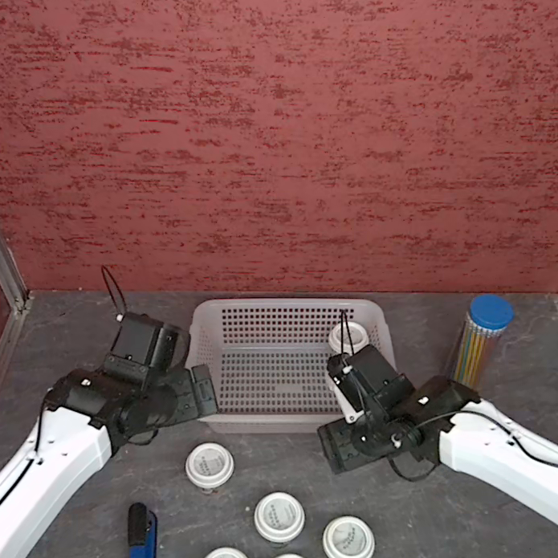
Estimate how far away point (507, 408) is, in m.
1.059
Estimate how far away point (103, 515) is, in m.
0.927
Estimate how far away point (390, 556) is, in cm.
89.0
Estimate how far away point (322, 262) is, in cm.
120.8
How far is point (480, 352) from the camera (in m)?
0.980
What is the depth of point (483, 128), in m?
0.977
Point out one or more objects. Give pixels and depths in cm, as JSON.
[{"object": "blue black stapler", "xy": [142, 523], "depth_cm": 87.3}, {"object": "blue-capped tube of sticks", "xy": [488, 315], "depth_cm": 93.6}]
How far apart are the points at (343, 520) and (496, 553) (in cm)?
25.4
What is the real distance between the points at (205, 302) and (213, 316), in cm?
3.0
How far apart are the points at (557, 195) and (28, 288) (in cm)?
108.7
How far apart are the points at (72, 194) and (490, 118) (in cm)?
74.7
